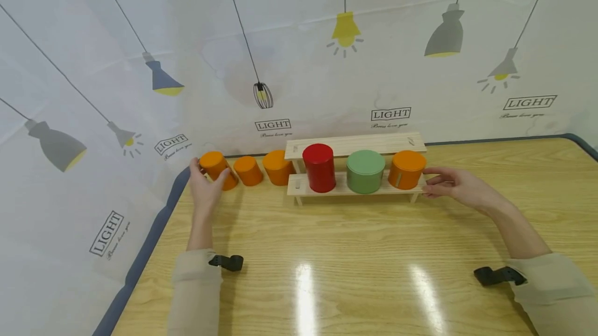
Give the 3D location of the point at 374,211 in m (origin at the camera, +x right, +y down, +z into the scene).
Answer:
(0.168, 0.105, 0.516)

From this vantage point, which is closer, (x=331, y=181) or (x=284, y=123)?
(x=331, y=181)

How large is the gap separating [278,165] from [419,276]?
374 millimetres

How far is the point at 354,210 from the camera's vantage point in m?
0.526

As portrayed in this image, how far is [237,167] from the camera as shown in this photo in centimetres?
59.8

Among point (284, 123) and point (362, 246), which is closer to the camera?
point (362, 246)

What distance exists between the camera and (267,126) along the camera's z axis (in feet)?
2.021

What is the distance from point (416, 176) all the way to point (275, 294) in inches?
14.34

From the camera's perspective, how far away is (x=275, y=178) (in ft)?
1.937

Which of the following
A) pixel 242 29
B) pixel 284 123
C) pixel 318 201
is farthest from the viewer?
pixel 284 123

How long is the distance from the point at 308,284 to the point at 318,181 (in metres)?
0.215

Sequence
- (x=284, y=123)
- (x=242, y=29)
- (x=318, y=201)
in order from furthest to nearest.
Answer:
(x=284, y=123), (x=318, y=201), (x=242, y=29)

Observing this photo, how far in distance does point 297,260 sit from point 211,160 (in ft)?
1.057

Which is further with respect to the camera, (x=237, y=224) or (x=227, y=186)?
(x=227, y=186)

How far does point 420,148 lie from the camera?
47.8cm

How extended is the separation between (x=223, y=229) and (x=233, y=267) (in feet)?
0.392

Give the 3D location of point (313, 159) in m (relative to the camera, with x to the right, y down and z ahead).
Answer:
(0.029, -0.019, 0.452)

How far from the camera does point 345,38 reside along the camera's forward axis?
1.473ft

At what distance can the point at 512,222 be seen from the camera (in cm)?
34.5

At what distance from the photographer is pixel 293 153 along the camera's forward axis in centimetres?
53.3

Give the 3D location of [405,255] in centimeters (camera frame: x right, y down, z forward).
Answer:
(20.3, 18.5, 44.6)

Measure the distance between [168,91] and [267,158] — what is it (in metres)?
0.274

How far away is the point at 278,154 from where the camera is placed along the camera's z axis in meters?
0.567
